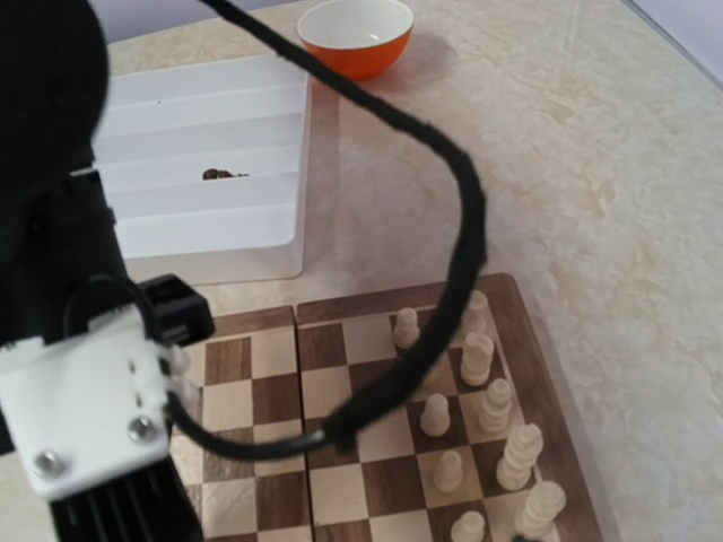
At what distance from the camera does the point at <322, 523> appear in centimetres?
about 28.0 centimeters
Looking at this photo, what's the depth of the point at <630, 404> in centimetres?
about 33.0 centimeters
Which is further off, the point at <154, 45> or the point at <586, 194>?
the point at <154, 45>
For this photo, is the point at <353, 410> or the point at <505, 169> closer to the camera?
the point at <353, 410>
what is distance of the point at <140, 395> to the camera
Measure in centimetres.
about 14.6 centimeters
